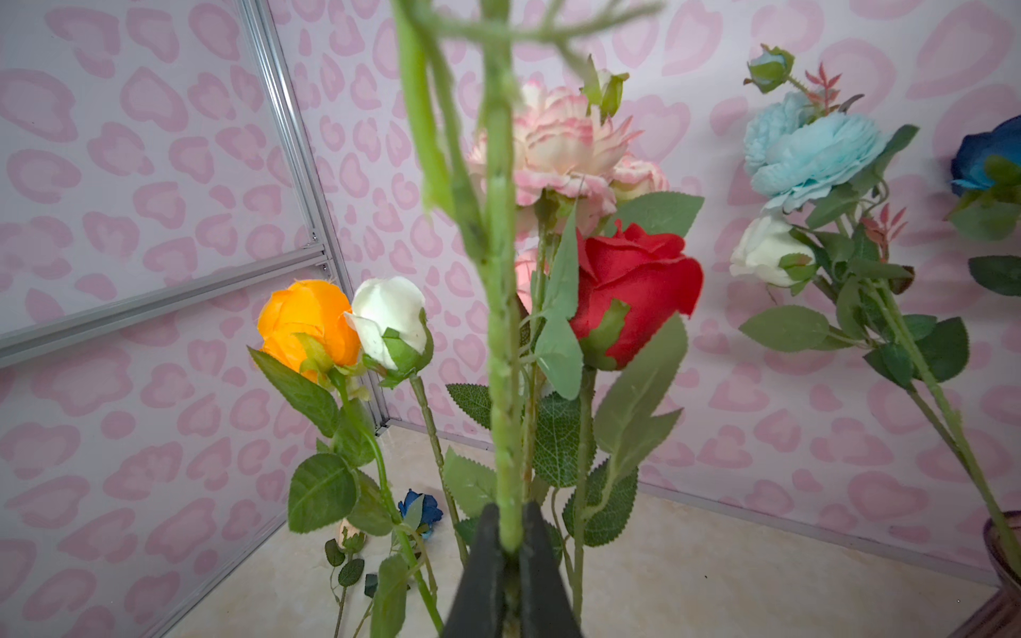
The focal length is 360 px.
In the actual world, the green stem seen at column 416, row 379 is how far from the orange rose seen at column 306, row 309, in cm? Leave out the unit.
8
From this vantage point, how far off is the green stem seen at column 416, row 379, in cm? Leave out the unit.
22
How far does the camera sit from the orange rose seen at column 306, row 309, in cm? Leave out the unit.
22
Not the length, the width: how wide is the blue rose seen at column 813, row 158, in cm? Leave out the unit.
4
